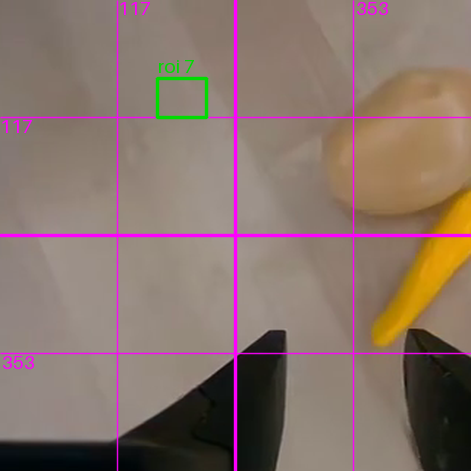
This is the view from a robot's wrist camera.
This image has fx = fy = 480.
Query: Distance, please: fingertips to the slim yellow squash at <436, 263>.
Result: 6.6 centimeters
